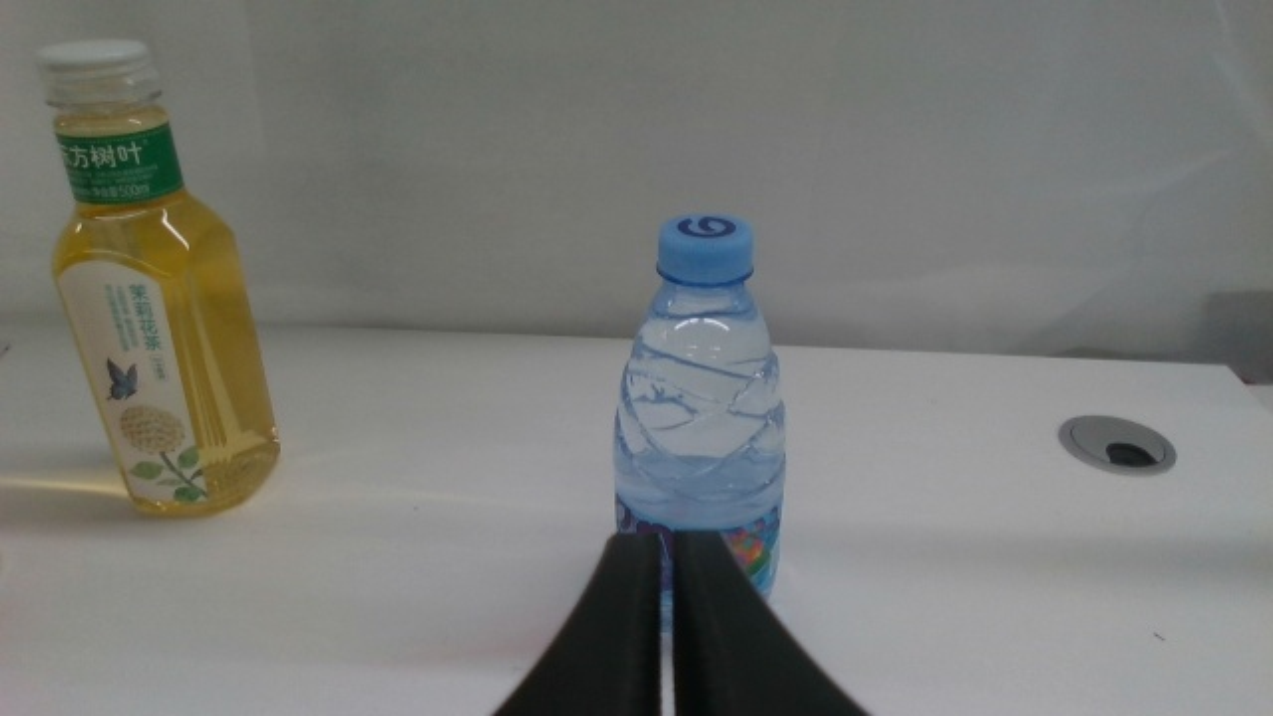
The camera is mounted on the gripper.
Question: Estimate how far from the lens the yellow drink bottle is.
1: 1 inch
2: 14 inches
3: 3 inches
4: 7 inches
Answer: 2

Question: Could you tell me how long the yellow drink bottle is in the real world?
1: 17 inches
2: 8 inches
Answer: 2

